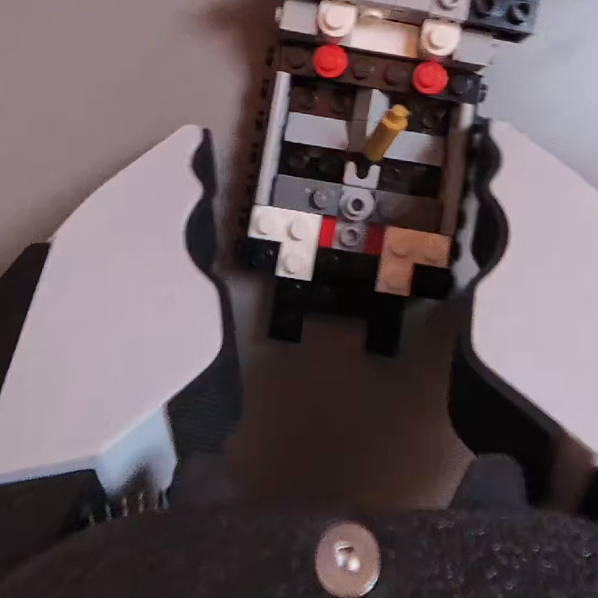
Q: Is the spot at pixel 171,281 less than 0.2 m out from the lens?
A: Yep.
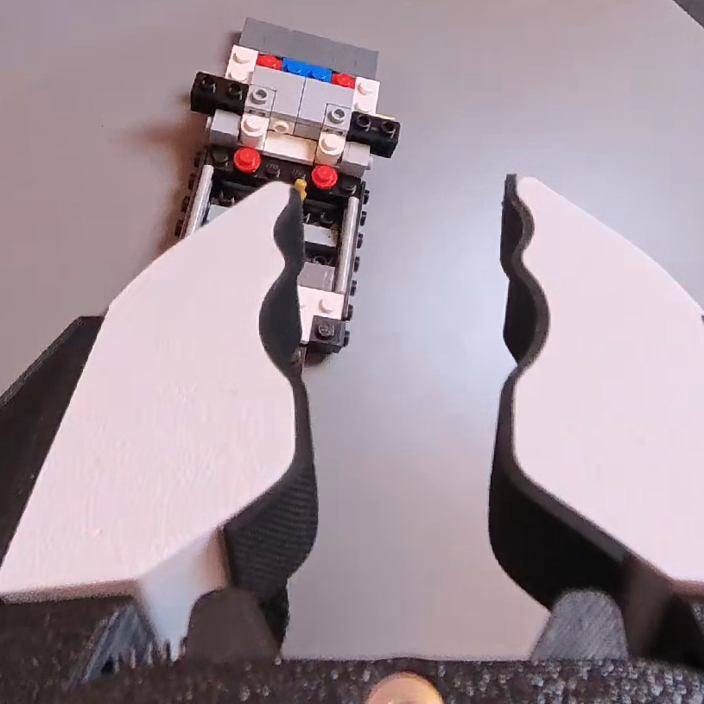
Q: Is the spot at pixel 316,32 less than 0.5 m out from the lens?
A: Yep.
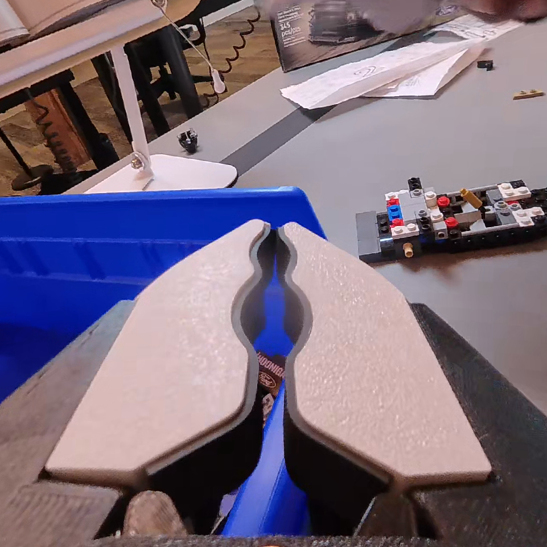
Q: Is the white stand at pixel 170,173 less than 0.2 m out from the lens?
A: Nope.
